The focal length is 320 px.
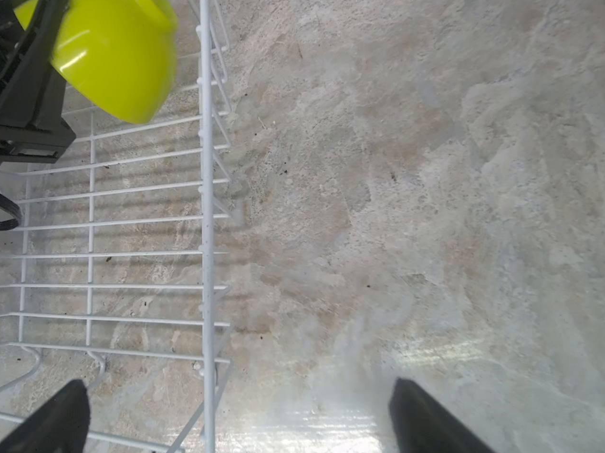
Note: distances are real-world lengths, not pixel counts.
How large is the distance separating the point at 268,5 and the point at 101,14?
15.6 centimetres

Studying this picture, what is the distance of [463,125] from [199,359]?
243mm

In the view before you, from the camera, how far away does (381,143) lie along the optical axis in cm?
24.9

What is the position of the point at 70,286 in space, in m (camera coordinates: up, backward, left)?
(-0.052, -0.257, 0.209)

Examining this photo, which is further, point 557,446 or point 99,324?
point 99,324

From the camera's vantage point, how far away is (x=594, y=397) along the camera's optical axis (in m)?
0.223

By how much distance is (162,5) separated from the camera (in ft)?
0.601

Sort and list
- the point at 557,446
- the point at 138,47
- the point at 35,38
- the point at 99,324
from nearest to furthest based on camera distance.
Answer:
the point at 35,38 < the point at 138,47 < the point at 557,446 < the point at 99,324

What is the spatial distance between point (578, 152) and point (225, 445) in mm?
305

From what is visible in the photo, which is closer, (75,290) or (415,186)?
(415,186)

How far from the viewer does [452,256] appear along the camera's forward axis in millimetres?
237

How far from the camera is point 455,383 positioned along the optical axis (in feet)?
0.761

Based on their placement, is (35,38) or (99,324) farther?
(99,324)

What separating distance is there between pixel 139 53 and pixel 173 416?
26.1 cm

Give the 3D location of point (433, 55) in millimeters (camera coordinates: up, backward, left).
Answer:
(114, -247, -90)

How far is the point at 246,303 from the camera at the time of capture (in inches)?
10.06

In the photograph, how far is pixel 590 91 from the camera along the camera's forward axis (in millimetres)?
233

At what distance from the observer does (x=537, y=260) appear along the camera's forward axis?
0.757 ft

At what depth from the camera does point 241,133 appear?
0.871 ft

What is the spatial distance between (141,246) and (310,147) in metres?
0.172

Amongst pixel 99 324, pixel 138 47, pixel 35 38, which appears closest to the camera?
pixel 35 38

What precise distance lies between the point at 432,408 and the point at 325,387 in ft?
0.564

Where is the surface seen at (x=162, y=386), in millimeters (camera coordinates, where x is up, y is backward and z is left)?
(-129, -262, 121)
